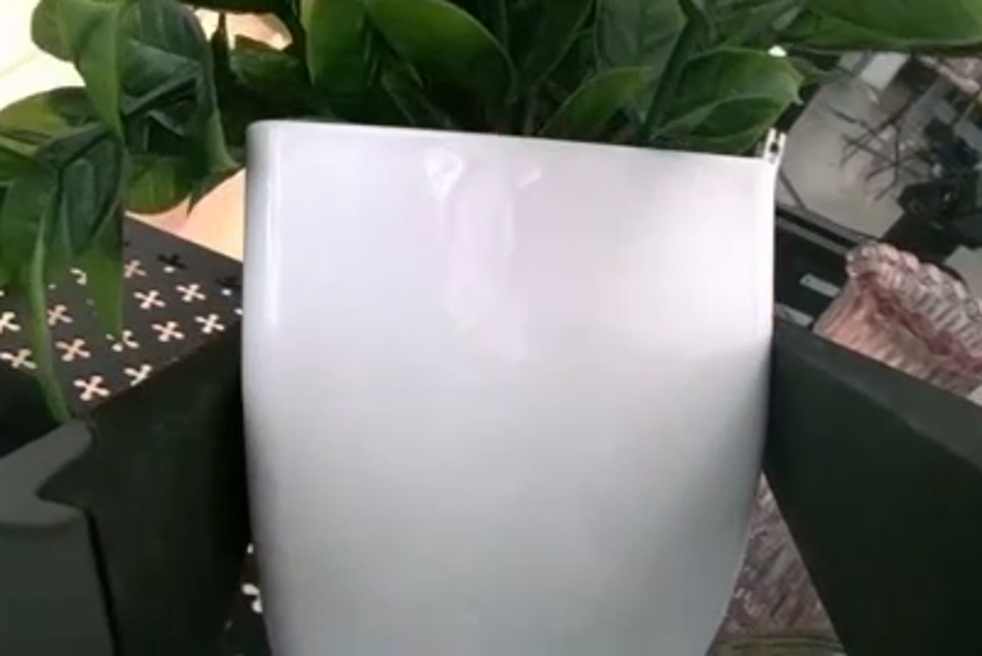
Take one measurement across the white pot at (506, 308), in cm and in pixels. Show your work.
Physical span ≈ 5.7 cm
Opposite edges: (244, 388), (765, 402)
Apparent span = sqrt((765 - 244)^2 + (402 - 388)^2) = 521 px
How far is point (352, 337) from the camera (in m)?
0.077
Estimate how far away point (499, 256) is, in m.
0.076
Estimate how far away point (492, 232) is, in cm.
7.6
